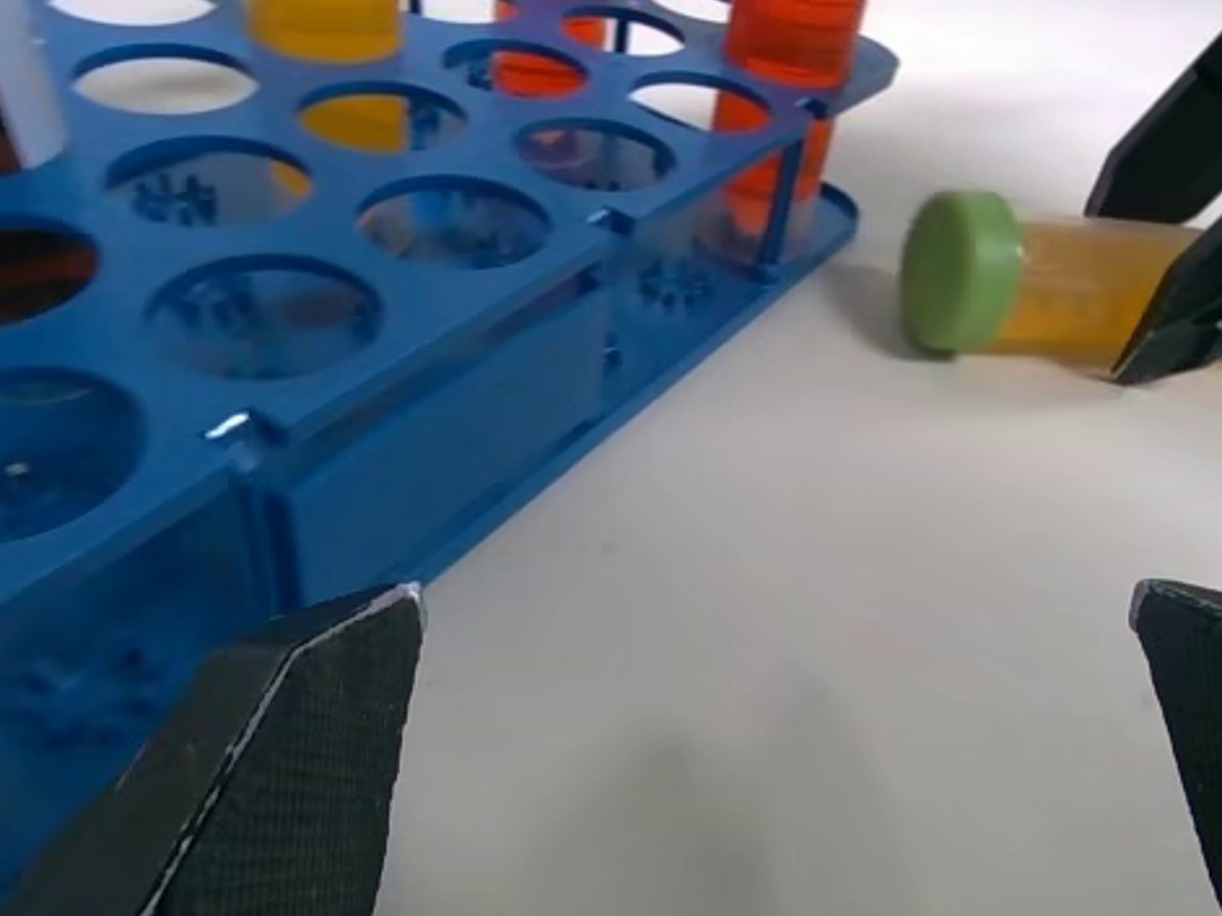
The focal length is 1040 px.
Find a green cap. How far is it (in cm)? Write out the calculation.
Position in the image: (963, 250)
Edges: (962, 193), (962, 351)
Size in the image = 351 - 193 = 158 px
Physical size: about 3.3 cm
Depth = focal length * physical size / size in the image = 1040 * 3.3 / 158 = 21.7 cm
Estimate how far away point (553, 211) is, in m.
0.159
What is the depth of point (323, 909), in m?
0.076
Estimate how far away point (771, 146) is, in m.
0.194
